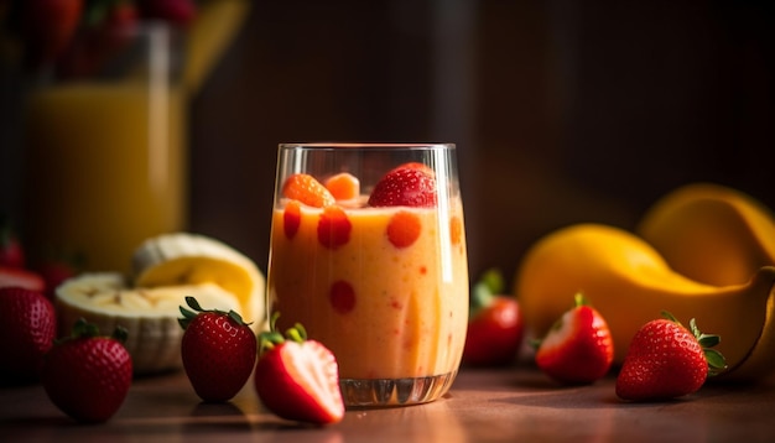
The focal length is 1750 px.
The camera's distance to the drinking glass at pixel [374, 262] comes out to 66.7 cm.
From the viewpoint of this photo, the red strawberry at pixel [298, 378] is 63.5 cm away.
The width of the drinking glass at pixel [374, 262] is 7.8 cm.
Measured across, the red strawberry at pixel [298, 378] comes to 3.1 cm.
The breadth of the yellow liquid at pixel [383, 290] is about 7.9 cm.
